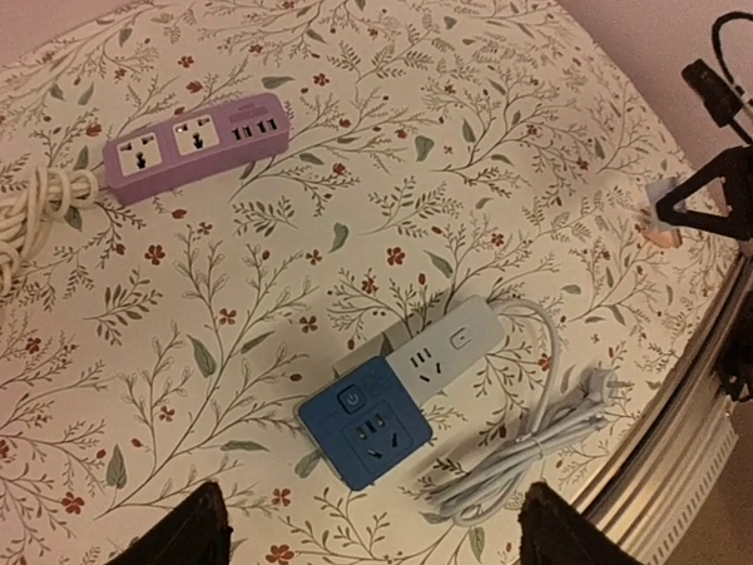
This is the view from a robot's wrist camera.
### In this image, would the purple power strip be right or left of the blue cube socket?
left

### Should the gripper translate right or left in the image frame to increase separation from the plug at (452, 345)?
left

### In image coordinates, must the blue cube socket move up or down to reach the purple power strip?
up

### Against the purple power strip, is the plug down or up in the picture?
down

